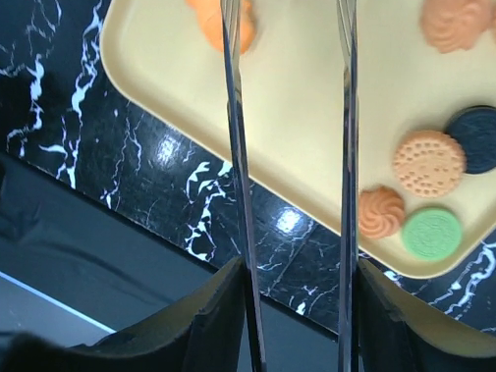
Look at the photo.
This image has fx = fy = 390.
Rotate this image 180 degrees: would the orange swirl at column 458, row 7 then appear lower than the orange cookie at column 429, row 159?
yes

Do you disagree or agree: the gripper isn't to the left of the orange swirl at column 458, row 7 in the wrist camera image.
disagree

